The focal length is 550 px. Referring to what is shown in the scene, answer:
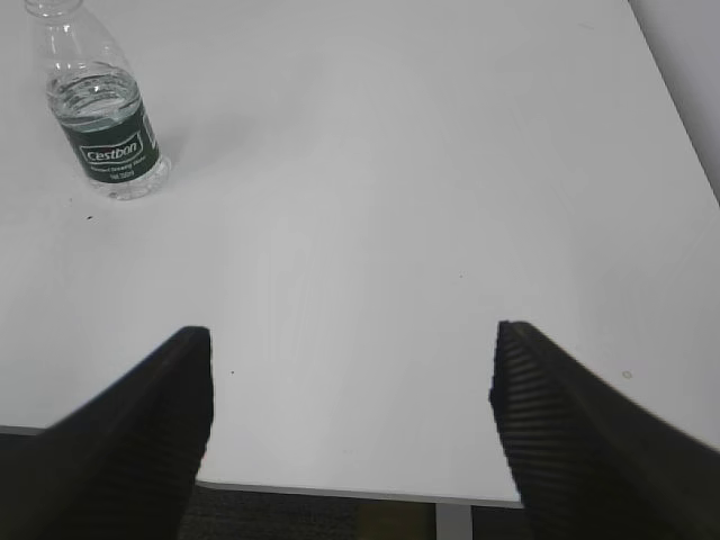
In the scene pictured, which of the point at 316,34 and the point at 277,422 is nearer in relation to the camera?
the point at 277,422

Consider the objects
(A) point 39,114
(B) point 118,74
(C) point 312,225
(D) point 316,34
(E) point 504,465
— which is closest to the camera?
(E) point 504,465

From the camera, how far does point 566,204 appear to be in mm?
457

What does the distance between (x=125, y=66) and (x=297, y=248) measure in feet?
0.564

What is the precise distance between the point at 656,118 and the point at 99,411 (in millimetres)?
562

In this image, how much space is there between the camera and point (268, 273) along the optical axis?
405 millimetres

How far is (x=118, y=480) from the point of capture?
76 millimetres

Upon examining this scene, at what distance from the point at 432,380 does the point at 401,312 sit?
0.176 ft

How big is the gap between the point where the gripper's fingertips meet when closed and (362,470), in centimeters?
23.3

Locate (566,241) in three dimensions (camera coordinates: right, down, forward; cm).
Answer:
(16.0, -0.6, 43.5)

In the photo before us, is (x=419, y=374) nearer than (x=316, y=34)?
Yes

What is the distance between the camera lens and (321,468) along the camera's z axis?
1.076ft

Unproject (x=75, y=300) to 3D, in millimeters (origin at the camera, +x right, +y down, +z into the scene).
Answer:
(-198, 36, 385)

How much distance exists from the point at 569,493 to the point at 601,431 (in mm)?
14

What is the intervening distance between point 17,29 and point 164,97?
19.2cm

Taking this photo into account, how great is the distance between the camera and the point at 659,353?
0.382m

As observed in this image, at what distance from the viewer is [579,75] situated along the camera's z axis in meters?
0.557

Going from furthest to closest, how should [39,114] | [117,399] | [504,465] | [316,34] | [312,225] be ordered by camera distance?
[316,34] → [39,114] → [312,225] → [504,465] → [117,399]

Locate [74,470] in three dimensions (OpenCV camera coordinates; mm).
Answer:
(-36, 28, 69)

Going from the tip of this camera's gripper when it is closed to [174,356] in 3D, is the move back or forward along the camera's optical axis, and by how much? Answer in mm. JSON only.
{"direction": "back", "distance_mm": 20}

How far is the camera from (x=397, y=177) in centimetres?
46.7

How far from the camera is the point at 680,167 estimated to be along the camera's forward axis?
48.8 cm

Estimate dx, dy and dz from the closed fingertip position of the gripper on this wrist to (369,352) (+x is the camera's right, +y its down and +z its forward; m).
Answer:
(0.006, 0.044, 0.251)

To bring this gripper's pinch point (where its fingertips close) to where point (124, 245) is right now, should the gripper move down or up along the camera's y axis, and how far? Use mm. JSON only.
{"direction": "up", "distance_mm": 28}

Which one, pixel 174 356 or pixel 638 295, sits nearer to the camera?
pixel 174 356

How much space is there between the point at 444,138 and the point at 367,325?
0.202 meters

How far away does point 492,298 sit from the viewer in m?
0.401
